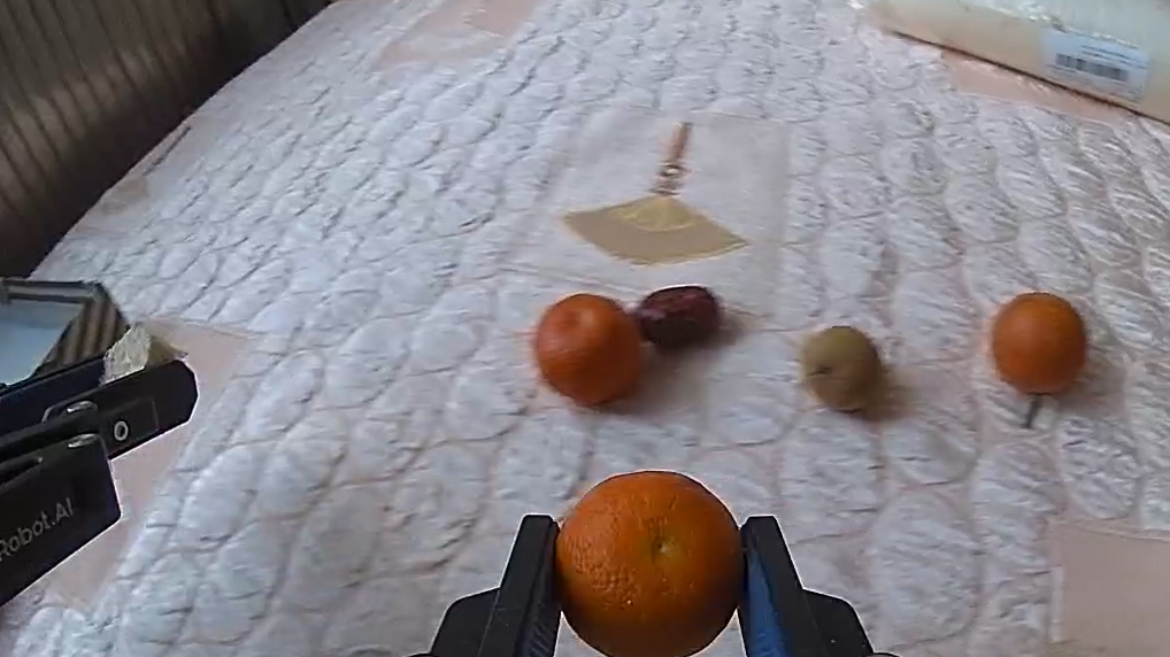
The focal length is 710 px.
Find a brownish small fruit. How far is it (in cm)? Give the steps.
Location: (841, 369)
Endpoints: (811, 336), (872, 397)
Span in the image = √((872 - 811)² + (397 - 336)²) = 86 px
Real span ≈ 2.5 cm
Depth = focal length · real span / span in the image = 710 · 2.5 / 86 = 20.6 cm
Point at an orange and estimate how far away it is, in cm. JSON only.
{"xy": [587, 348], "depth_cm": 20.8}
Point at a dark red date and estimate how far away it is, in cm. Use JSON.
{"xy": [680, 314], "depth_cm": 22.9}
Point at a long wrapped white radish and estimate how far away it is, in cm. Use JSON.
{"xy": [1079, 51], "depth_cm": 29.0}
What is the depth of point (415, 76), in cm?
42.1
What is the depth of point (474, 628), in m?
0.09
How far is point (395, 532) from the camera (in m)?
0.20
